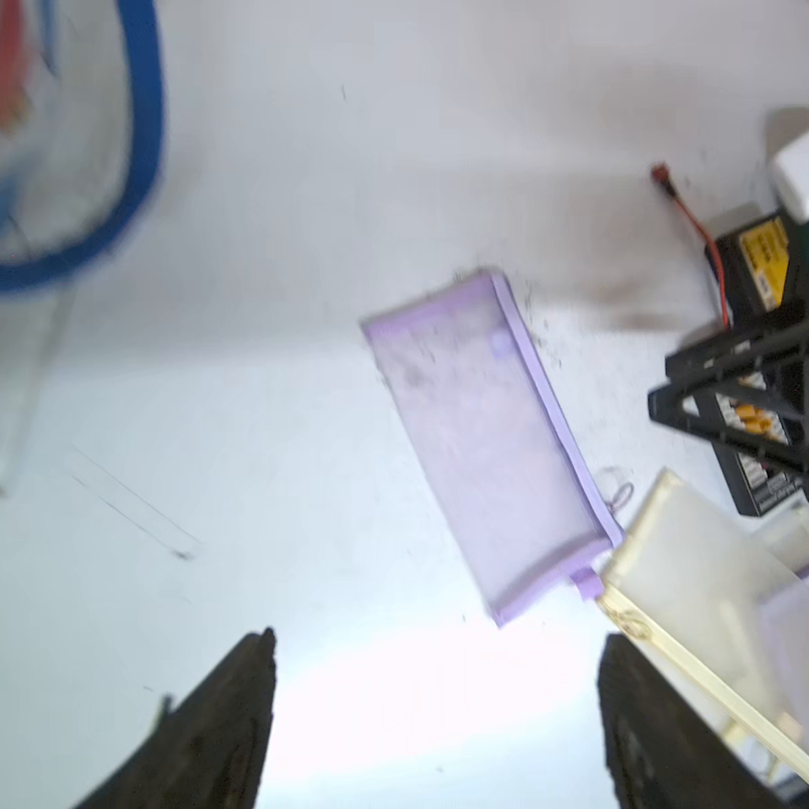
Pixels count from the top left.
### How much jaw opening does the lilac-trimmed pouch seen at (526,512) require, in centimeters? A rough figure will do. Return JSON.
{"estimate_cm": 11}

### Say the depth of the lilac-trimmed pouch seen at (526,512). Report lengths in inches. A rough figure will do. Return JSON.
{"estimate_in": 13}

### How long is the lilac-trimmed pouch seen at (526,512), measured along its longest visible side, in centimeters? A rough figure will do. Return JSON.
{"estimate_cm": 22}

